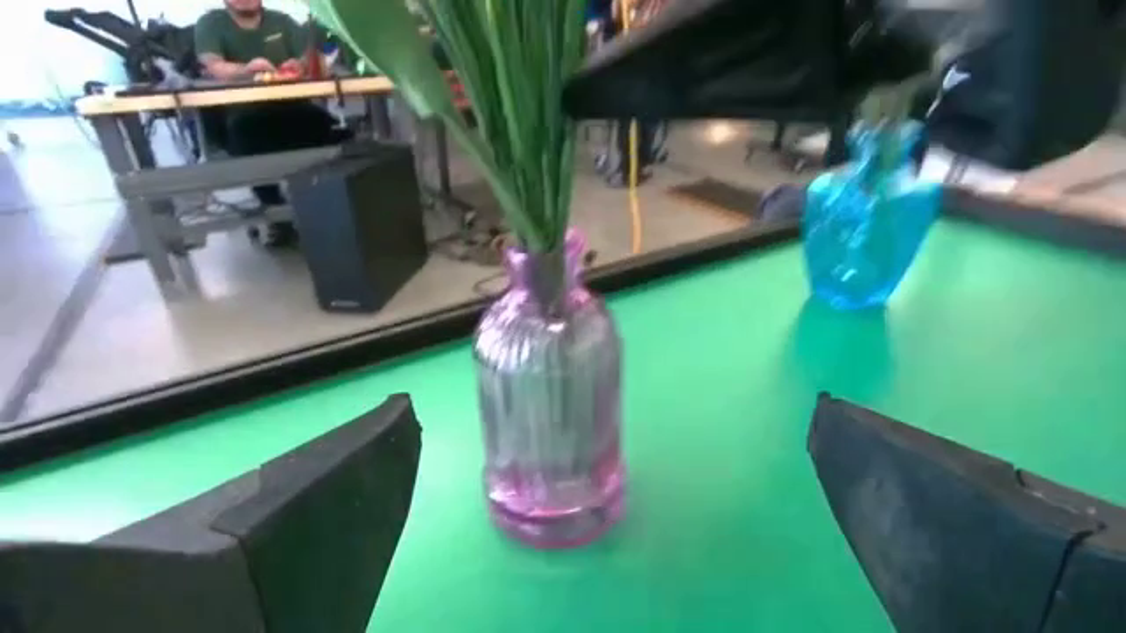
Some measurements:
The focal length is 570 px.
how wide the turquoise vase located at (870, 213) is? Measure in centimetres.

Approx. 8.7 centimetres.

What's your best estimate of how long the turquoise vase located at (870, 213) is? Measure in centimetres.

Approx. 13.2 centimetres.

